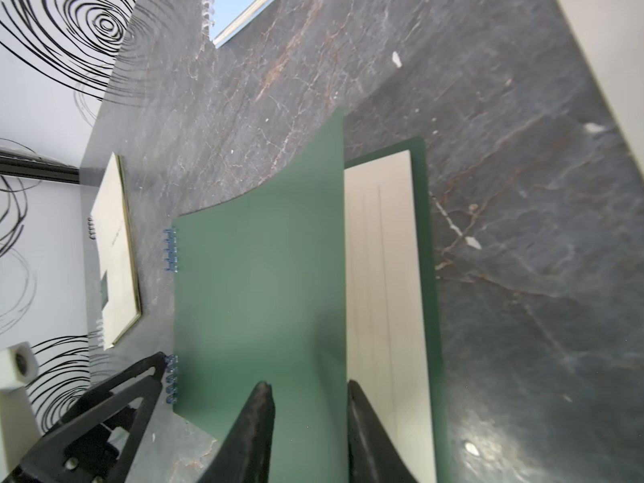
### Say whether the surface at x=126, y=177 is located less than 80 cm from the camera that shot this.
Yes

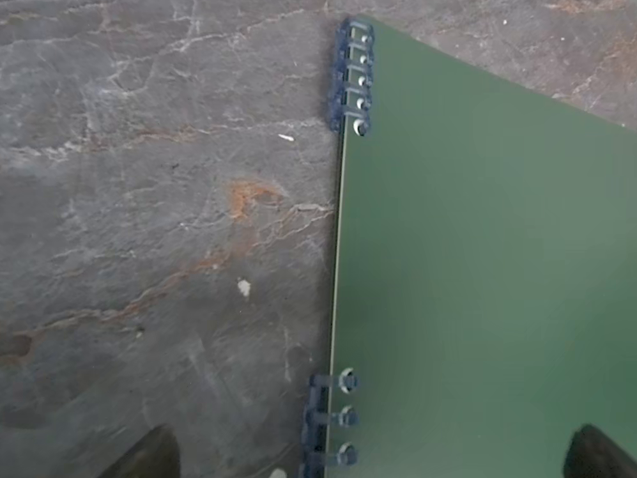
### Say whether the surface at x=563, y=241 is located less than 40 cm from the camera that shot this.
Yes

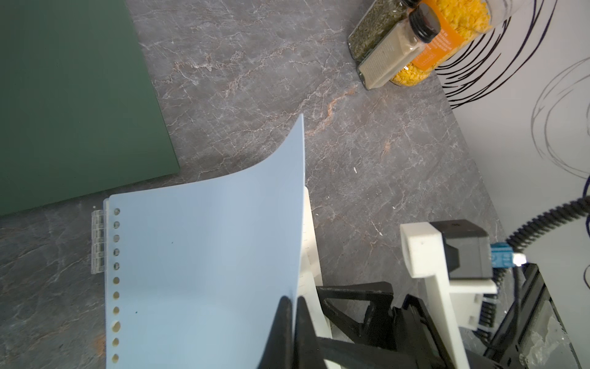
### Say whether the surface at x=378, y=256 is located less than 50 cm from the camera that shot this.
Yes

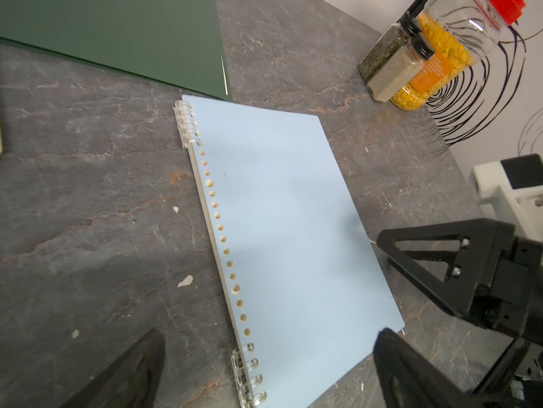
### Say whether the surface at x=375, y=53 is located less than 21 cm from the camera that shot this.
No

